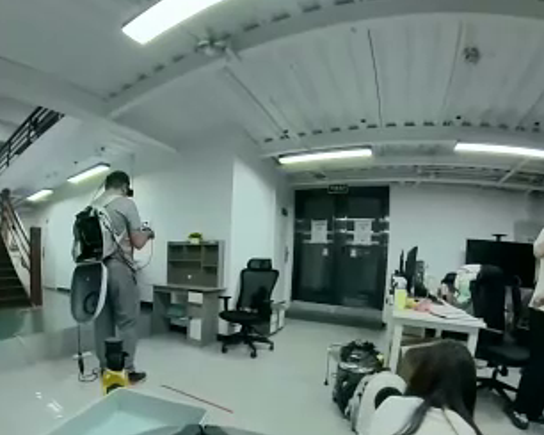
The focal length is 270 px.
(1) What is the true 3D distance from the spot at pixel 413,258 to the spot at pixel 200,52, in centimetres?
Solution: 239.2cm.
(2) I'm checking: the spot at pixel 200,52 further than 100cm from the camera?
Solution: Yep.
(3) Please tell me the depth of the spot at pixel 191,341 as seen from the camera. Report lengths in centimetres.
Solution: 287.3cm.
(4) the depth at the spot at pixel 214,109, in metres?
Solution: 3.202m.
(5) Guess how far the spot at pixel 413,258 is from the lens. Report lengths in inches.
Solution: 82.6in.
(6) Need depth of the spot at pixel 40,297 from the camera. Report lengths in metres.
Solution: 2.940m.
